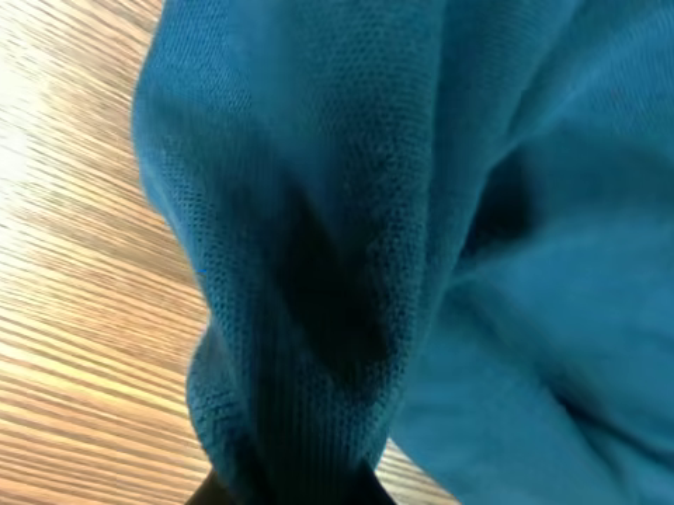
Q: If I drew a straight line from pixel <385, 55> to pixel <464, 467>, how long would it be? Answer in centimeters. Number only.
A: 19.3
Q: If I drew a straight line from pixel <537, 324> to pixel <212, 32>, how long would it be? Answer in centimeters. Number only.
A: 15.4
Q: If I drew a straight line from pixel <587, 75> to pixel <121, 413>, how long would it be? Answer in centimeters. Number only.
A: 19.9
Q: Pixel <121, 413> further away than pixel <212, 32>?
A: Yes
